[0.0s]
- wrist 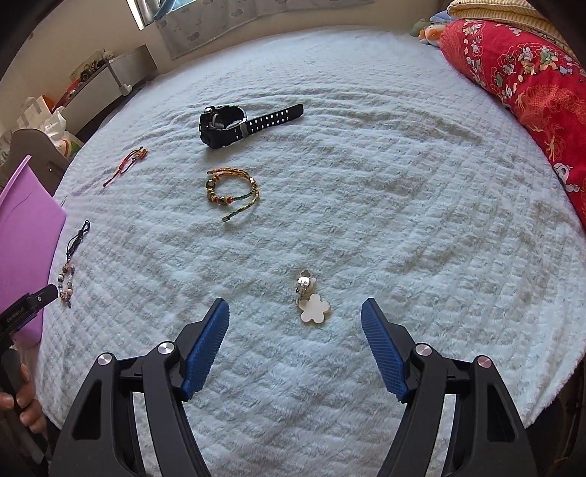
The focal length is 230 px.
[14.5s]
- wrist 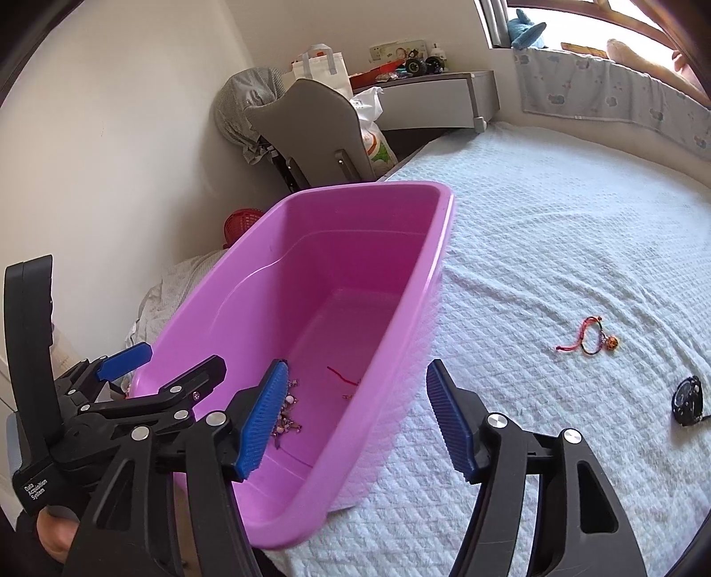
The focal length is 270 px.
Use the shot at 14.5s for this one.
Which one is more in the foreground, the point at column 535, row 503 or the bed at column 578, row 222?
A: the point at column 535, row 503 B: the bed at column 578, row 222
A
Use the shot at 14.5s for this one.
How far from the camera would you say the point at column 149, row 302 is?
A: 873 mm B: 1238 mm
A
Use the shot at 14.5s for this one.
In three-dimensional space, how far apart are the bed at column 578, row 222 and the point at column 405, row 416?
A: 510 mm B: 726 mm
A
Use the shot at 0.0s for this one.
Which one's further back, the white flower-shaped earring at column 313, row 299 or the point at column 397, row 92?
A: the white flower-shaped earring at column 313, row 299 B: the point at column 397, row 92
B
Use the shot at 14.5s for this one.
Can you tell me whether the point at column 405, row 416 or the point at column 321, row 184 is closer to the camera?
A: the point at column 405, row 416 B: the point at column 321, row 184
A
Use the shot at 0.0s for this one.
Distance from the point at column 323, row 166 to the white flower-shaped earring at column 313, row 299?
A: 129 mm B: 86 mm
A
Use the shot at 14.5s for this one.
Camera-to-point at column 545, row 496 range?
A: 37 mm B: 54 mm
B
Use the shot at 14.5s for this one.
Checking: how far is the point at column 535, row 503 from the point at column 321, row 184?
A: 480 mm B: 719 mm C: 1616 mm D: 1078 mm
D
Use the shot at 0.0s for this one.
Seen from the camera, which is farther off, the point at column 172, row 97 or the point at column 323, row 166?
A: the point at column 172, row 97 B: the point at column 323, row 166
A
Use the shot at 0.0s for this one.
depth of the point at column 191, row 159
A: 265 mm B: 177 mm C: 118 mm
A
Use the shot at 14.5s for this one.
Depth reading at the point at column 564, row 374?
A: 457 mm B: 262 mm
B
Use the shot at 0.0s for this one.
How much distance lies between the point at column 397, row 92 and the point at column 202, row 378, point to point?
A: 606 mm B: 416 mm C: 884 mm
B
